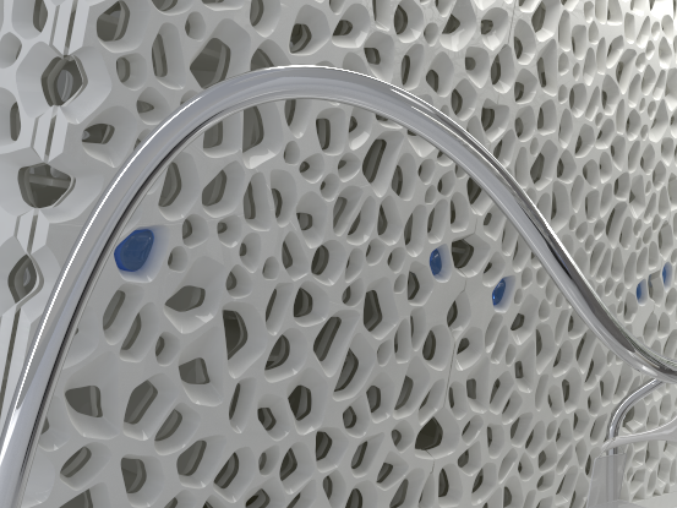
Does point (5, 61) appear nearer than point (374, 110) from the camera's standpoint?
No

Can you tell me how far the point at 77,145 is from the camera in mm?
2830

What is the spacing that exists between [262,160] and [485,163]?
1.45m

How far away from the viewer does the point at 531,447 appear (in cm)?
514

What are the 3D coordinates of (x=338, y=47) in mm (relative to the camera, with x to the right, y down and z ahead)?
(1, -679, 3551)

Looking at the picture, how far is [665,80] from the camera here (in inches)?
222

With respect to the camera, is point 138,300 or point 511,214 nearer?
point 511,214

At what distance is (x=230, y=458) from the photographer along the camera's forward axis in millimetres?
3623

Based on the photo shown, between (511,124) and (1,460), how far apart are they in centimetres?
308

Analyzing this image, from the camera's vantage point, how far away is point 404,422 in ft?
13.8

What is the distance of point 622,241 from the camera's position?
5.61 m

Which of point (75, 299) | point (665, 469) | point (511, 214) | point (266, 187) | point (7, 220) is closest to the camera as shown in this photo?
point (75, 299)

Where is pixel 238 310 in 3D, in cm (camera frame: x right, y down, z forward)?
(-31, 18, 345)

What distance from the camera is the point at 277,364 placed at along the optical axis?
12.3 feet

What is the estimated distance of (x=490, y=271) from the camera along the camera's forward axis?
4.61 m

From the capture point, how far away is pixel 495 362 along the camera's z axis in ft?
15.4

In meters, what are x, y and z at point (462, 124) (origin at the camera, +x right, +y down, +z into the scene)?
(0.48, -0.51, 4.19)

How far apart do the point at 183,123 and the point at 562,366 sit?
377 cm

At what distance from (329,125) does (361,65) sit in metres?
0.23

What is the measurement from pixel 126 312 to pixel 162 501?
0.60 meters

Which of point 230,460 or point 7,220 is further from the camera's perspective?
point 230,460

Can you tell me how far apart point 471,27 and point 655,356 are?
206cm

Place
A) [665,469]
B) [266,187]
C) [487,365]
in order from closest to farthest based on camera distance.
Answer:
[266,187]
[487,365]
[665,469]
